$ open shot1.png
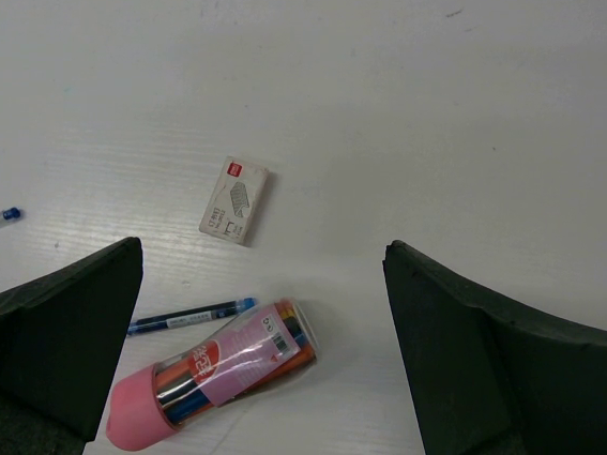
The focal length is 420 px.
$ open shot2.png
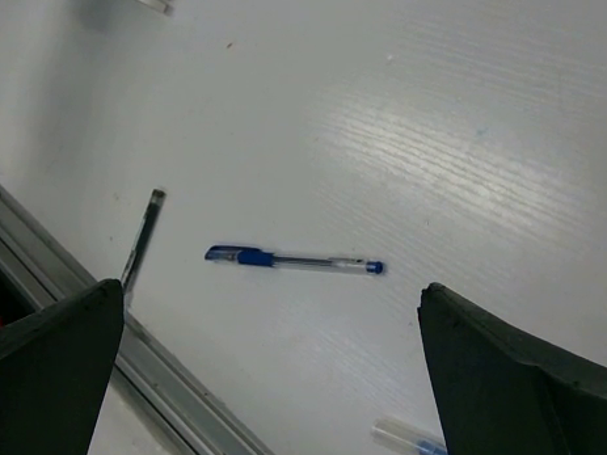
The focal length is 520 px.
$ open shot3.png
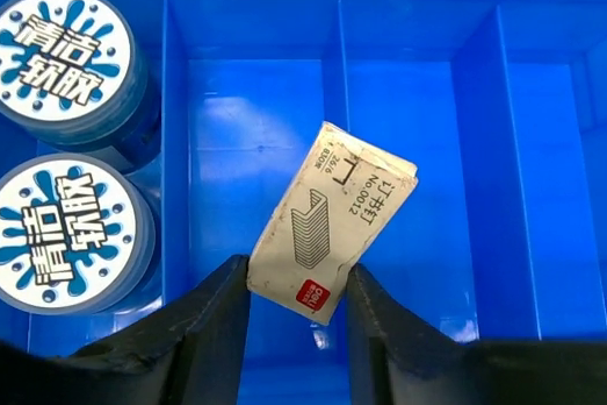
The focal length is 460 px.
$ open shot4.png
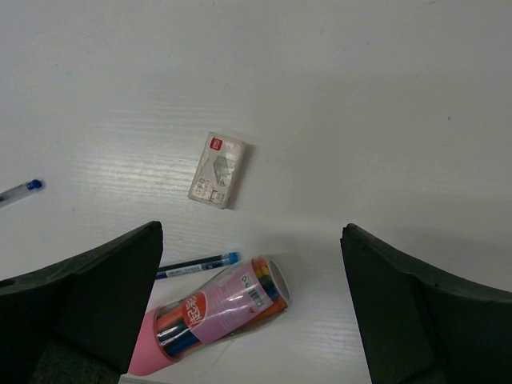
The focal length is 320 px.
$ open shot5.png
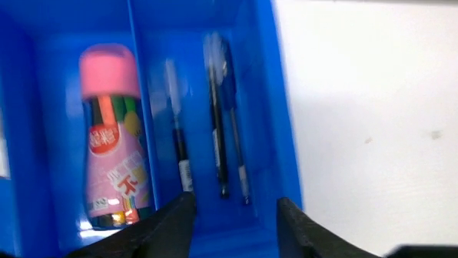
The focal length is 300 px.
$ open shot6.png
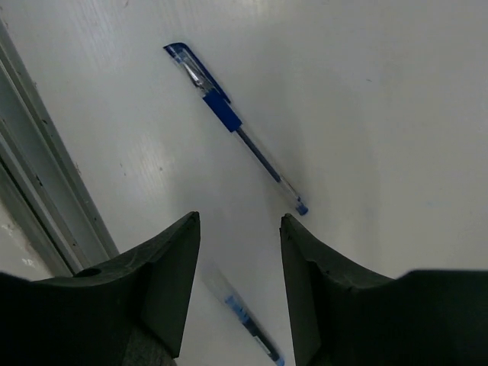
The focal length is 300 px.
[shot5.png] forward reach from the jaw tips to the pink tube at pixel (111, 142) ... 6.2 cm
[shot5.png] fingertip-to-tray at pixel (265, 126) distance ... 7.9 cm
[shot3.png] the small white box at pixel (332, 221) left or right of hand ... right
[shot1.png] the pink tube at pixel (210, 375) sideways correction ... 3.2 cm to the left
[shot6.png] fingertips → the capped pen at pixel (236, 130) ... 7.3 cm
